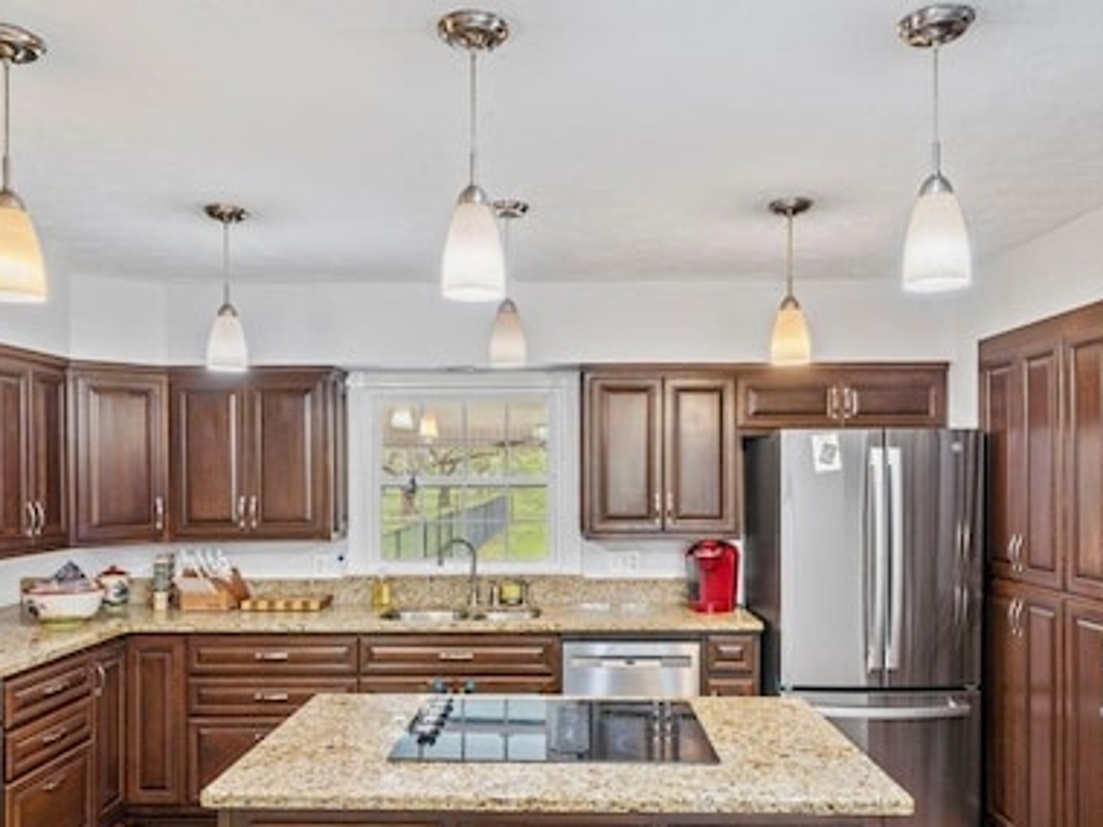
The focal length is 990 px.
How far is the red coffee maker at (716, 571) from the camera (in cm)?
459.8
